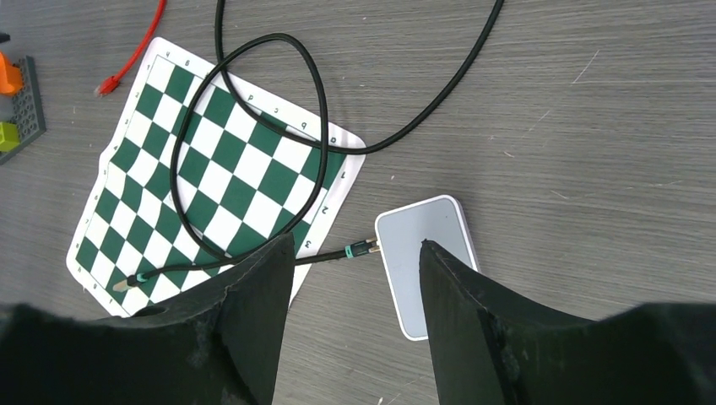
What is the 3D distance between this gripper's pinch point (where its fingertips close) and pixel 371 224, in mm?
177

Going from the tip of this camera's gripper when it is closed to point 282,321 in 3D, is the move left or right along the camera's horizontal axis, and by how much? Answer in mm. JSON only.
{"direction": "left", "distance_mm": 24}

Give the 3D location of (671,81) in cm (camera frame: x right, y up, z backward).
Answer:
(21.3, 8.3, -24.7)

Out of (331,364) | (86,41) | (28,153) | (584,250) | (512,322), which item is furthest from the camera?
(28,153)

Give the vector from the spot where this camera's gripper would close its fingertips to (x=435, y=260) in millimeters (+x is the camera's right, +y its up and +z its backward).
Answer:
(27, -1, 34)

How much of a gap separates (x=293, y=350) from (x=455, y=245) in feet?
0.63

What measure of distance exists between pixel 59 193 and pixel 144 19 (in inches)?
10.78

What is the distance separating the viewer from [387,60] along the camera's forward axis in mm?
328

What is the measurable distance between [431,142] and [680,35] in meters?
0.18

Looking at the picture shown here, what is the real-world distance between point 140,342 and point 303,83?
1.133 ft

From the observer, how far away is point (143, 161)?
0.45m

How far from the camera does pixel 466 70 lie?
299 mm

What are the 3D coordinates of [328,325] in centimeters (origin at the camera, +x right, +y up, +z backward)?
(-2.9, -11.3, -33.8)

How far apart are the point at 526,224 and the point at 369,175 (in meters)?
0.14

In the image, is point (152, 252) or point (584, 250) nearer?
point (584, 250)

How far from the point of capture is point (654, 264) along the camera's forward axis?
0.24m

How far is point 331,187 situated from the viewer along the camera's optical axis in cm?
34.3

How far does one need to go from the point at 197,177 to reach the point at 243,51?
0.15 m

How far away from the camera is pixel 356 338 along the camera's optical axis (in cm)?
32.6

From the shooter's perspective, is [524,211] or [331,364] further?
[331,364]

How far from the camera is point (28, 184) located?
0.55 metres

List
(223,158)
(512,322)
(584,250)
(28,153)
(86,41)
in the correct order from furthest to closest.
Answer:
(28,153) → (86,41) → (223,158) → (584,250) → (512,322)

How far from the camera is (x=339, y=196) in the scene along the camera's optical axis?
13.35 inches

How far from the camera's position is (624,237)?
25.2 centimetres

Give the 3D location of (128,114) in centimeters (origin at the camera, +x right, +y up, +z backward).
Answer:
(-29.6, 11.4, -46.3)

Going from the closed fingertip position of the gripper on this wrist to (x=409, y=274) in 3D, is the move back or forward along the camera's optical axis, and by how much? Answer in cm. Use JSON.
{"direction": "forward", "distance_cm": 13.8}

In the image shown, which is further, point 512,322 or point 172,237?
point 172,237
